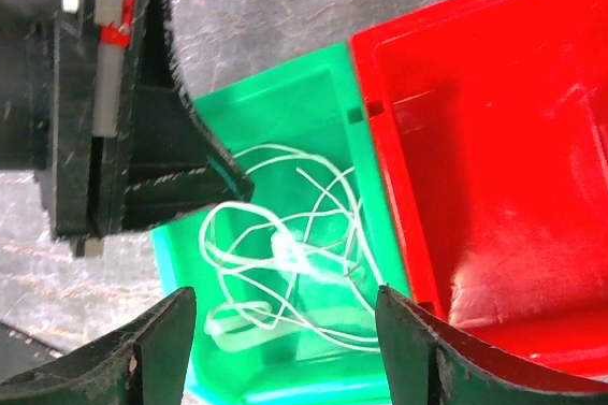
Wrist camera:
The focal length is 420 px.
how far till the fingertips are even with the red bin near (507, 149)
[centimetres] 10.8 cm
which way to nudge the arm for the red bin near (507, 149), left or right Right
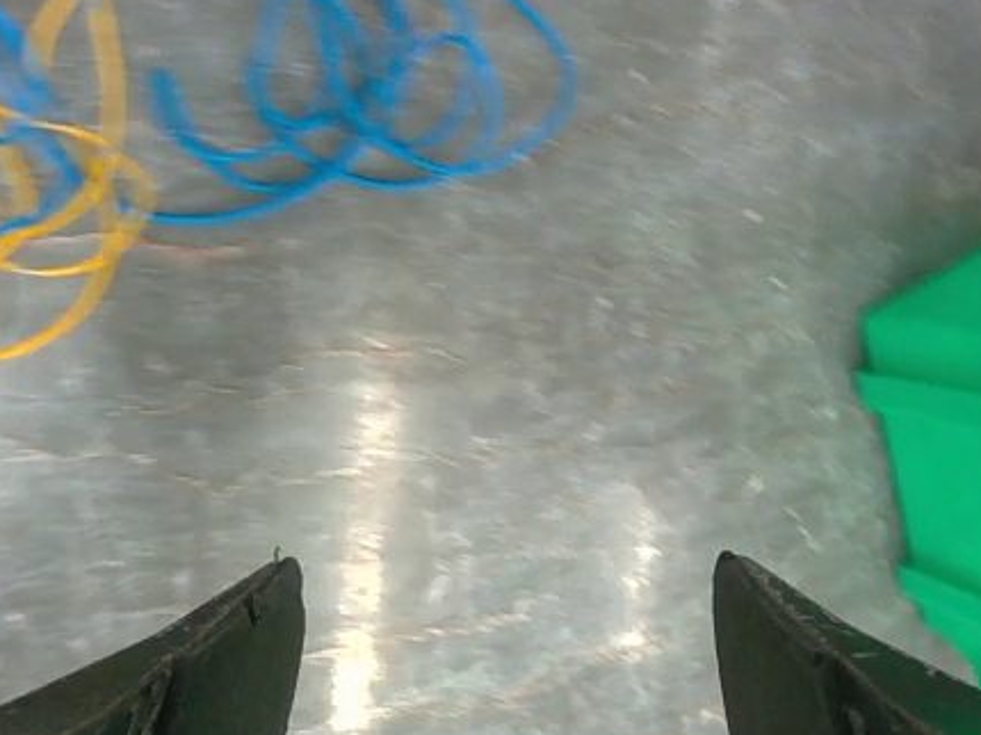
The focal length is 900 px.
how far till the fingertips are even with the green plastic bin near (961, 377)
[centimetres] 13.3 cm
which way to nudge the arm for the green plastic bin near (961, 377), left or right Right
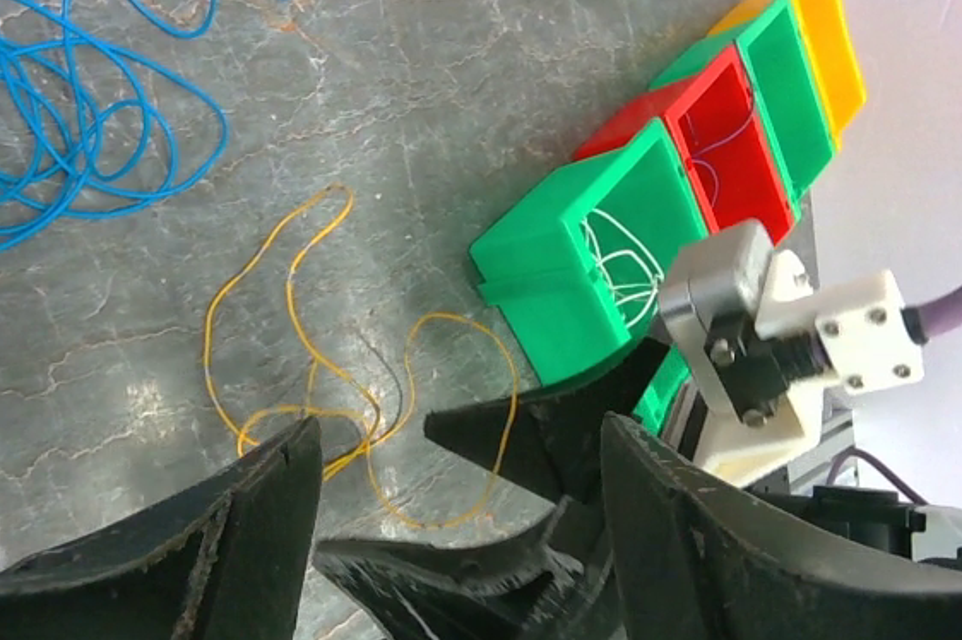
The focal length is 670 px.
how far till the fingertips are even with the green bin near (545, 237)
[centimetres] 17.1 cm
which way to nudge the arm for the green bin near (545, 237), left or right Right
